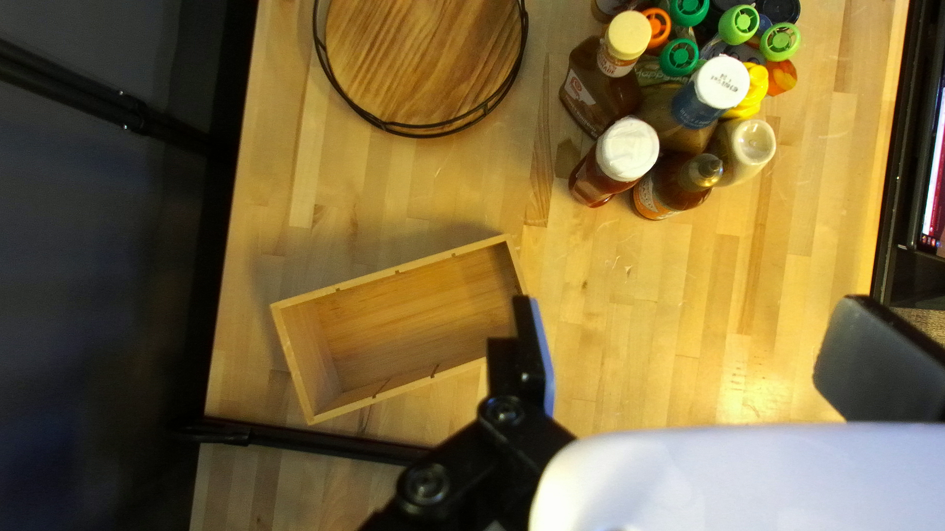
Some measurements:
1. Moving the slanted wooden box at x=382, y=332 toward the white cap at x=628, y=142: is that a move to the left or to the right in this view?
right
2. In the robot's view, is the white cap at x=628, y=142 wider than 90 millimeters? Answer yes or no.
No
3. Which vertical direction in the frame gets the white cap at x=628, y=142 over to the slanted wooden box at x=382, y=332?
down
